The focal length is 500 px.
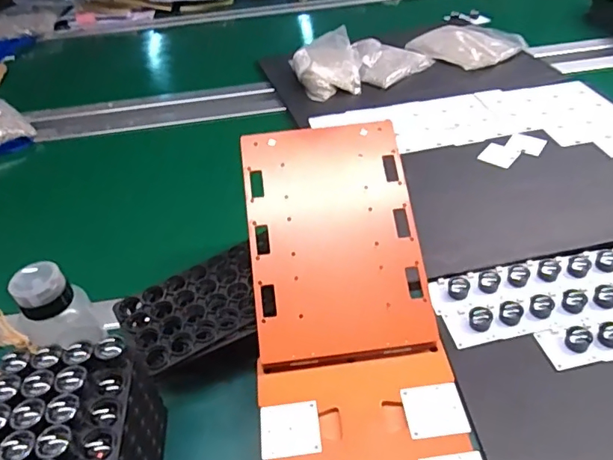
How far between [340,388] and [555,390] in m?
0.194

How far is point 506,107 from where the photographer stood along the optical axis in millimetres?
789

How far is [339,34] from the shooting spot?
0.952m

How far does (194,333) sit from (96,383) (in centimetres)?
10.6

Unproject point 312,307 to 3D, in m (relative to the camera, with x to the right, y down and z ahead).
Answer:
(0.005, 0.071, 0.456)

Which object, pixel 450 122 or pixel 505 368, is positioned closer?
pixel 505 368

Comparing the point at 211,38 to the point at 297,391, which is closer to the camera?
the point at 297,391

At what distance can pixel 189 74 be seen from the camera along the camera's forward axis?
4.432 ft

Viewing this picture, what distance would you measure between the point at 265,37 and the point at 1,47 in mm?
633

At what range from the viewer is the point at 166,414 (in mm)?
459

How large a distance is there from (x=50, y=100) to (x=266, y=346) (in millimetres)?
1110

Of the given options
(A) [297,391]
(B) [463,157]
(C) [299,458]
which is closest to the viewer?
(C) [299,458]

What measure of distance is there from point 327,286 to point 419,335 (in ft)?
0.305

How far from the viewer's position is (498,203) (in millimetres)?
645

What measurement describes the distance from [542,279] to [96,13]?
4.128 feet

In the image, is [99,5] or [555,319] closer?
[555,319]

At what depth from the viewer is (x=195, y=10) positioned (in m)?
1.320

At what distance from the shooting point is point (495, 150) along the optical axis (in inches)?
27.62

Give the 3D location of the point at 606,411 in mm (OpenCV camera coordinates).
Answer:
(257, 156, 423)

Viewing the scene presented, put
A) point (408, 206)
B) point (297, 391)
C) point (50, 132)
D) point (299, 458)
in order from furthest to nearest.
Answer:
point (50, 132) → point (408, 206) → point (297, 391) → point (299, 458)

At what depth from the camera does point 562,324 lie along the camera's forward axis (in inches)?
19.32

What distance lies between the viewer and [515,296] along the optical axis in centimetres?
52.1

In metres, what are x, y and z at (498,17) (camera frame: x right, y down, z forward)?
(0.527, -0.580, 1.364)
